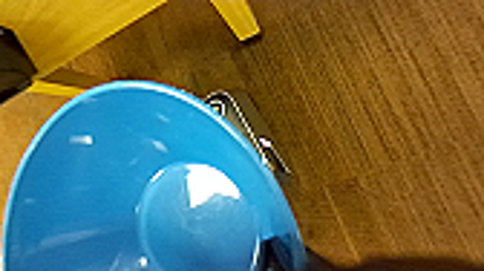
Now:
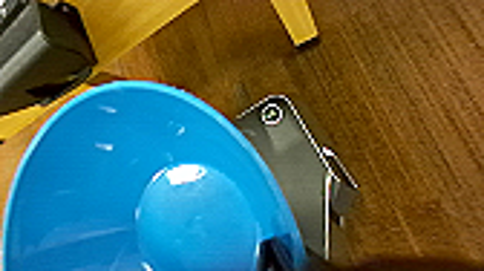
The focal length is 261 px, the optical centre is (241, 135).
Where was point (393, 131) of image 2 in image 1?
[322, 120]
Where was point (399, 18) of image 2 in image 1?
[329, 19]
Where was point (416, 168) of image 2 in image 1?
[339, 151]
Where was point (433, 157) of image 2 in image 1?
[353, 142]
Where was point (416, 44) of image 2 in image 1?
[342, 44]
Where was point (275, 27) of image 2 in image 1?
[221, 20]
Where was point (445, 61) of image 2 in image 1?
[364, 60]
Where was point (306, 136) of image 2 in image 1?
[246, 130]
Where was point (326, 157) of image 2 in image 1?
[263, 148]
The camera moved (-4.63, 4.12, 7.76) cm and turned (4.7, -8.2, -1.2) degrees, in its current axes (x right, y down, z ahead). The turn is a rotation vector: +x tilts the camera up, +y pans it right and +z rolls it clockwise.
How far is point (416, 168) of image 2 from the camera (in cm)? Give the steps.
In image 1: (339, 151)
Lens distortion: small
Corrected for the turn = (339, 151) rotated by (-4.7, 8.2, 1.2) degrees = (385, 177)
Parallax in x = 385 - 416 = -31 px
Pixels from centre = 385 - 241 = 144 px
Depth = (focal length · move right - pixels from centre · move ahead) / parallax = (261 · (-4.63) - 144 · 7.76) / (-31) = (-1208.43 - 1117.44) / (-31) = -2325.87 / (-31) = 75.0 cm
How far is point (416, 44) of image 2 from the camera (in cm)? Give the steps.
In image 1: (342, 44)
Lens distortion: small
Corrected for the turn = (342, 44) rotated by (-4.7, 8.2, 1.2) degrees = (386, 65)
Parallax in x = 386 - 416 = -30 px
Pixels from centre = 386 - 241 = 145 px
Depth = (focal length · move right - pixels from centre · move ahead) / parallax = (261 · (-4.63) - 145 · 7.76) / (-30) = (-1208.43 - 1125.2) / (-30) = -2333.63 / (-30) = 77.8 cm
